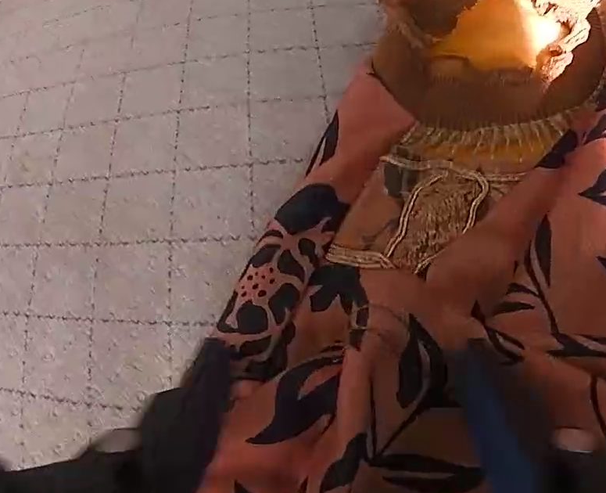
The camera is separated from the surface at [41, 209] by 21.9cm.
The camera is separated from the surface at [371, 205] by 18.2cm.
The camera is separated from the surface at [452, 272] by 15.2cm.
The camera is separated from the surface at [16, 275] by 20.5cm.
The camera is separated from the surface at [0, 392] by 18.2cm.
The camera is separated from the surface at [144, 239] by 20.3cm.
